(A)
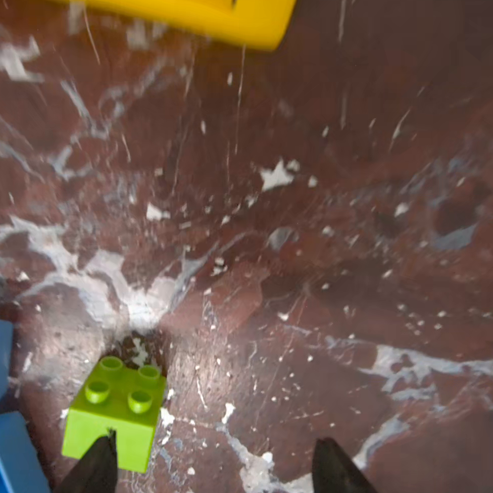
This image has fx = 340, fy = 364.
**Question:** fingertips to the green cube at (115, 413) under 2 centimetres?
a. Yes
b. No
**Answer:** b.

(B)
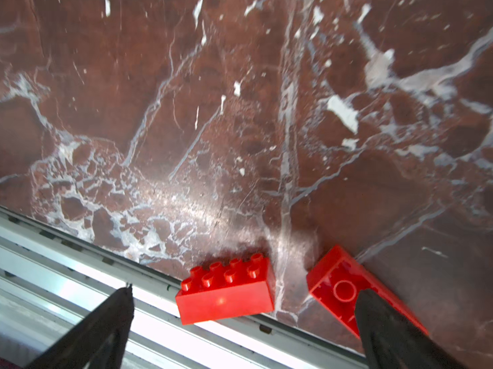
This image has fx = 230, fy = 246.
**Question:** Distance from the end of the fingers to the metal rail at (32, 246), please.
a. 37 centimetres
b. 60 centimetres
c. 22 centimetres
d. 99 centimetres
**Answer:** c.

